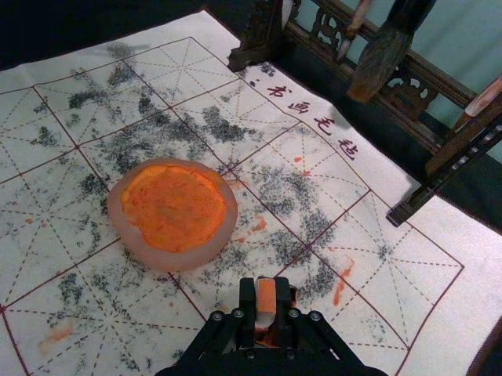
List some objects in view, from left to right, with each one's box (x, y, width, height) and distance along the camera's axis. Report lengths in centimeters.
- white calligraphy felt mat: [0, 12, 502, 364], 24.4 cm
- round dish with orange paste: [120, 164, 107, 89], 24.1 cm
- dark wooden brush rack: [229, 0, 273, 226], 26.6 cm
- calligraphy brush: [336, 0, 36, 63], 25.5 cm
- calligraphy brush: [347, 0, 88, 103], 23.1 cm
- calligraphy brush: [425, 75, 77, 100], 21.2 cm

